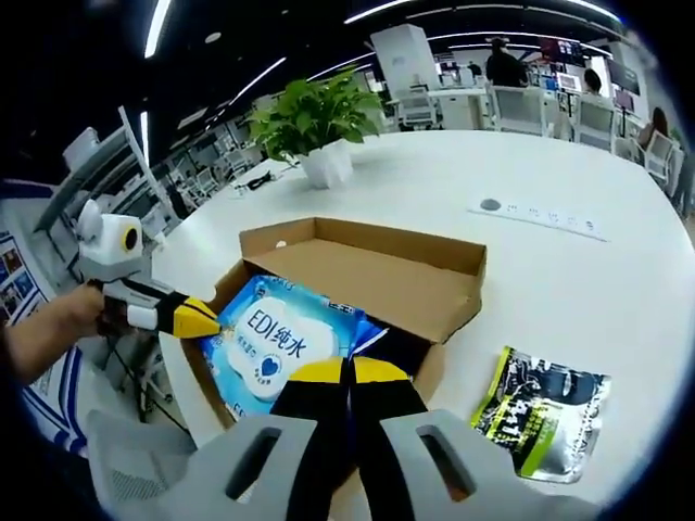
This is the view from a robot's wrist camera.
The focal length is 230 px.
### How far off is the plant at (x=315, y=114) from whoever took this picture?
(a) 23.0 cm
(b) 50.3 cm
(b)

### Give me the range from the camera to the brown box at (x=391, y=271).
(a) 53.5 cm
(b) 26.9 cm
(b)

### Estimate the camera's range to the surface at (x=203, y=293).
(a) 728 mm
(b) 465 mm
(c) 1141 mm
(b)

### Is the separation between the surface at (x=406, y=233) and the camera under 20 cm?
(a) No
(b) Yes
(a)

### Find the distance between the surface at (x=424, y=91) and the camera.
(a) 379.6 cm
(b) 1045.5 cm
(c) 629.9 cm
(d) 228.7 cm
(d)

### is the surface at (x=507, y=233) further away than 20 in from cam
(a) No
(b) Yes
(a)

